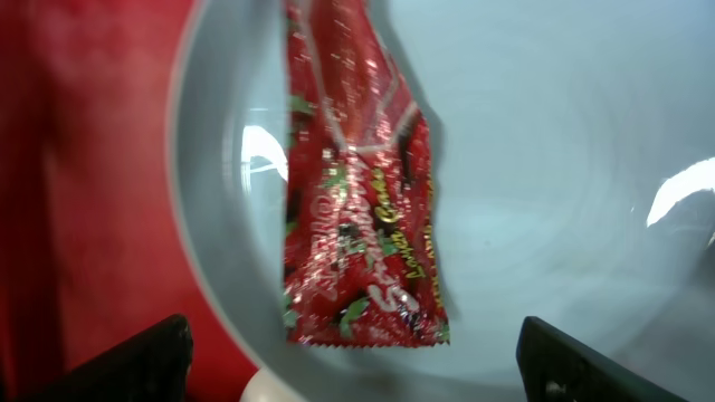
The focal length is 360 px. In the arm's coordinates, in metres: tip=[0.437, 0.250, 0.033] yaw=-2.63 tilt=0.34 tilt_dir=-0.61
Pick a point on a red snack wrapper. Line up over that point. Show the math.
Red snack wrapper: at (363, 300)
Where the gripper would land: (365, 297)
Gap right in the image ≈ 0.000 m
Gap up in the image ≈ -0.002 m
Image right, in the arm's axes = (cos(yaw), sin(yaw)) = (cos(-2.63), sin(-2.63)) = (-0.872, -0.490)
Image up, in the arm's axes = (-sin(yaw), cos(yaw)) = (0.490, -0.872)
Move = gap right × image right + gap up × image up = 0.000 × (-0.872, -0.490) + (-0.002) × (0.490, -0.872) = (-0.001, 0.002) m
New position = tip + move = (0.437, 0.250) + (-0.001, 0.002) = (0.436, 0.252) m
Length of the move = √((-0.001)² + 0.002²) = 0.002 m
Lined up before the move (within 0.02 m)? 0.002 < 0.02, so yes
